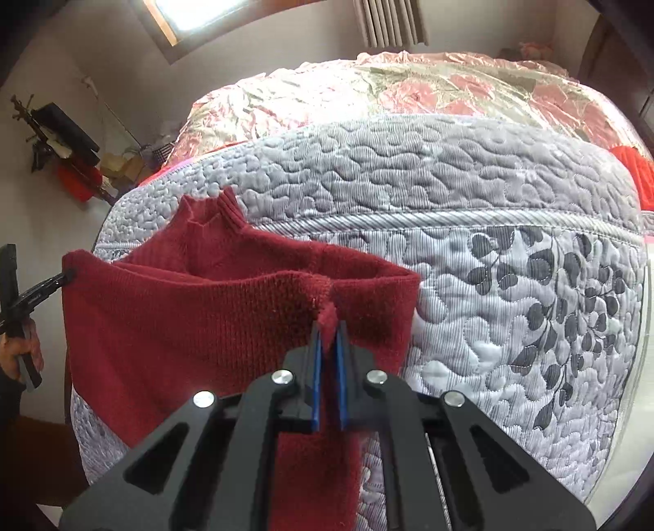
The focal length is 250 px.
Operator: Give me the direct distance from point [442, 291] to the sweater at [184, 326]. Answer in a sentence.
Robot: A straight line from point [442, 291] to the sweater at [184, 326] would be 0.184 metres long.
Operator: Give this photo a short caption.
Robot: Grippers handling a red knit on a bed
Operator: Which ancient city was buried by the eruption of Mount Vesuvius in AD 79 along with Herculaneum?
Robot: Pompeii
Operator: What's the distance from my viewpoint to the sweater at [184, 326]? Tell me briefly.
Robot: The sweater at [184, 326] is at a depth of 0.148 metres.
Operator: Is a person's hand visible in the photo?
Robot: Yes, part of a hand can be seen at the left edge.
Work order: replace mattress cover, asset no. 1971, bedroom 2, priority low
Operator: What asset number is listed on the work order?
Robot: 1971
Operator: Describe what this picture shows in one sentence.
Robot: A black gripper is pinching a dark red knitted garment over a grey quilted bed, while a second gripper held by a person grasps the garment's left side.
